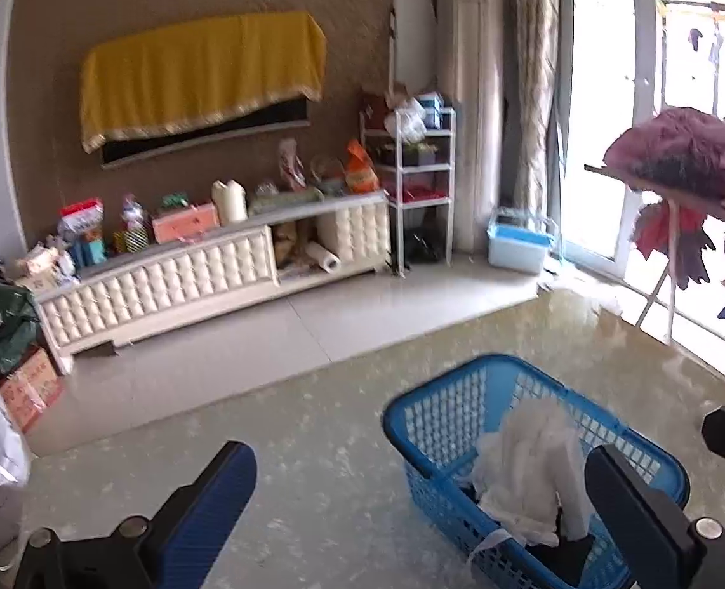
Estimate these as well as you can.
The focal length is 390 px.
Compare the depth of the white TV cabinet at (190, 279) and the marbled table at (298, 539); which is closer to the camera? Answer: the marbled table
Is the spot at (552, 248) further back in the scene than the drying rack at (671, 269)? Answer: yes
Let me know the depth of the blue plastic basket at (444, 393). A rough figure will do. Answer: 39 centimeters
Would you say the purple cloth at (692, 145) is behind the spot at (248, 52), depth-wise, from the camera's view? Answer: no
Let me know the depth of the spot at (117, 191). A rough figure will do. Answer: 153 centimeters
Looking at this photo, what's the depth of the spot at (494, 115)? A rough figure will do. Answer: 181 centimeters
